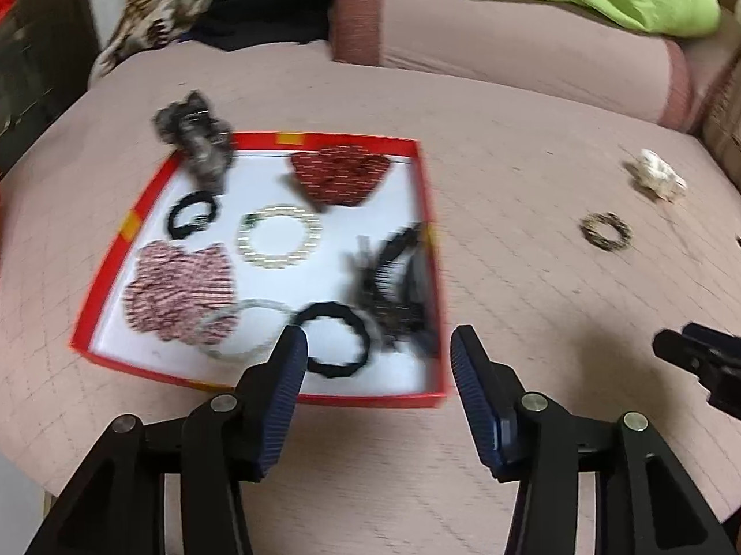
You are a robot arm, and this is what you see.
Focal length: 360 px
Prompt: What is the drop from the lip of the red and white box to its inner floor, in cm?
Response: approx. 2.0 cm

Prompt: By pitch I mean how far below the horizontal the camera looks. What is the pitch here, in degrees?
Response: approx. 55°

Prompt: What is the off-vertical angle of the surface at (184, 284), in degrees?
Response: approx. 72°

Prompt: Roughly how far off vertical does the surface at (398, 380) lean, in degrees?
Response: approx. 88°

